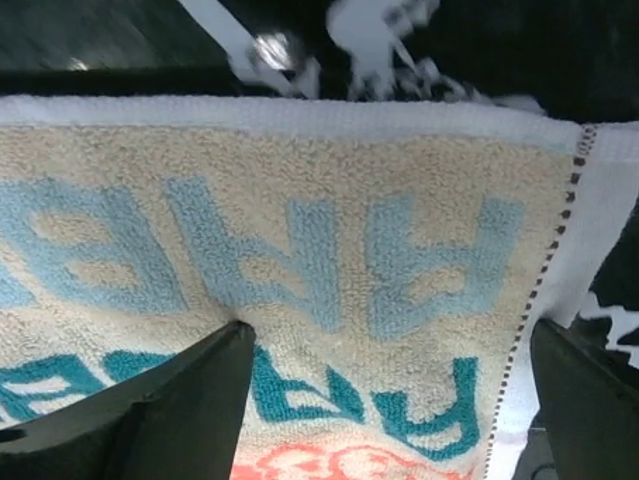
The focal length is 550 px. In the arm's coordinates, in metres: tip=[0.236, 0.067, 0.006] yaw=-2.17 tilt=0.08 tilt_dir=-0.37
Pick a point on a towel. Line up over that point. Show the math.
Towel: pixel (393, 244)
Where the gripper would land: (390, 332)
Error right in the picture: about 0.001 m
Error up in the picture: about 0.034 m
Picture right, in the arm's axes = (cos(yaw), sin(yaw)) = (cos(-2.17), sin(-2.17)) = (-0.564, -0.826)
Picture up, in the arm's axes = (-sin(yaw), cos(yaw)) = (0.826, -0.564)
Move = error right * picture right + error up * picture up = 0.001 * (-0.564, -0.826) + 0.034 * (0.826, -0.564) = (0.028, -0.020) m
Goal = tip + move = (0.236, 0.067) + (0.028, -0.020) = (0.264, 0.047) m
Length of the move = sqrt(0.028^2 + (-0.020)^2) = 0.034 m
Lined up already (within 0.02 m)? 0.034 >= 0.02, so no
